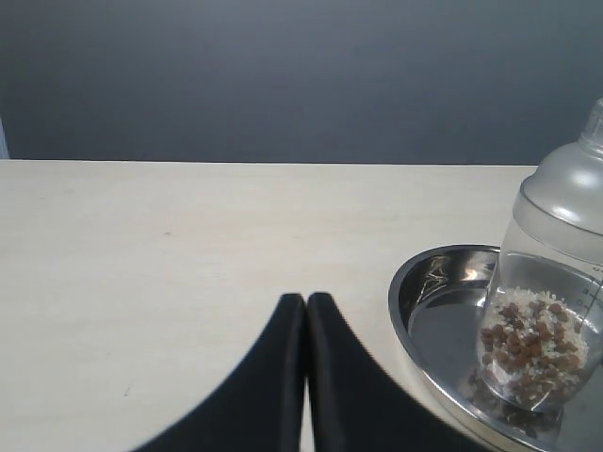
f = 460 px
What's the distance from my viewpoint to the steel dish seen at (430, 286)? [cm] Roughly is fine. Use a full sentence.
The estimated depth of the steel dish seen at (430, 286) from the camera is 45 cm.

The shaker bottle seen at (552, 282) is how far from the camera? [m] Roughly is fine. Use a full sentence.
Seen from the camera, the shaker bottle seen at (552, 282) lies at a depth of 0.28 m.

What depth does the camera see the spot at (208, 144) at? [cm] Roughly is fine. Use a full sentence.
In camera coordinates, the spot at (208, 144) has a depth of 97 cm.

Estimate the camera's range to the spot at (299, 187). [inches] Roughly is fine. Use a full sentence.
From where the picture was taken, the spot at (299, 187) is about 26 in away.

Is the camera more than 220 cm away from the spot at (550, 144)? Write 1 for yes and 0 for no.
0

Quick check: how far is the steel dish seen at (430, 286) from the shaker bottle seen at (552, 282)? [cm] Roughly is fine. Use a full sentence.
Measured point to point, the steel dish seen at (430, 286) and the shaker bottle seen at (552, 282) are 17 cm apart.

